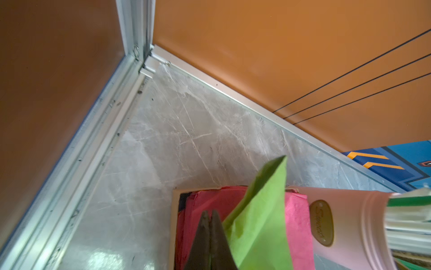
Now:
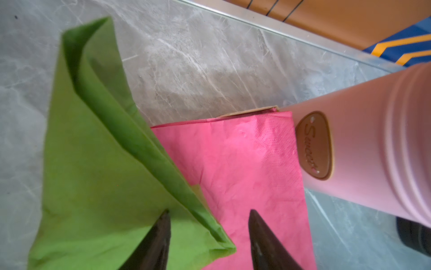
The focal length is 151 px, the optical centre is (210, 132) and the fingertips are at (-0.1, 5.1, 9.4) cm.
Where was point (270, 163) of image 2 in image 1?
[290, 227]
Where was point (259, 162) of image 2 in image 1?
[284, 226]
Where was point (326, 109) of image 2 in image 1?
[330, 201]
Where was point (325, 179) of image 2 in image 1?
[329, 246]
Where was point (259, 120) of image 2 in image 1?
[286, 196]
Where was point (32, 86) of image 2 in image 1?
[150, 141]
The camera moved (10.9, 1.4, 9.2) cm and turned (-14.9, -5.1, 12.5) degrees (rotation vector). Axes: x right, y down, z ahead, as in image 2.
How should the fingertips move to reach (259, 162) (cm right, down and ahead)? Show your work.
Match in image 1: (284, 226)
Lens distortion: small
With the camera's turn undone = (284, 226) rotated by (14.9, 5.1, -12.5) degrees = (306, 164)
Parallax in x = 306 - 259 = 47 px
Pixels from centre = 306 - 210 = 96 px
Depth = (focal length × move right - pixels from centre × move ahead) / parallax = (151 × 10.9 - 96 × 9.2) / 47 = (1645.9 - 883.2) / 47 = 762.7 / 47 = 16.2 cm
Right of the camera ≈ 5.4 cm
Down from the camera ≈ 3.1 cm
Offset = (right, down, depth) - fingertips = (5.4, 3.1, 16.2) - (-0.1, 5.1, 9.4) = (5.5, -2.0, 6.8) cm
If I closed now, would that point be between the fingertips? no
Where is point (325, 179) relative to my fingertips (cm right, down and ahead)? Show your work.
Match in image 1: (329, 246)
Lens distortion: small
With the camera's turn undone = (329, 246) rotated by (14.9, 5.1, -12.5) degrees = (352, 173)
Parallax in x = 352 - 325 = 27 px
Pixels from centre = 352 - 210 = 142 px
Depth = (focal length × move right - pixels from centre × move ahead) / parallax = (151 × 10.9 - 142 × 9.2) / 27 = (1645.9 - 1306.4) / 27 = 339.5 / 27 = 12.6 cm
Right of the camera ≈ 9.7 cm
Down from the camera ≈ 3.7 cm
Offset = (right, down, depth) - fingertips = (9.7, 3.7, 12.6) - (-0.1, 5.1, 9.4) = (9.8, -1.4, 3.2) cm
If I closed now, would that point be between the fingertips? no
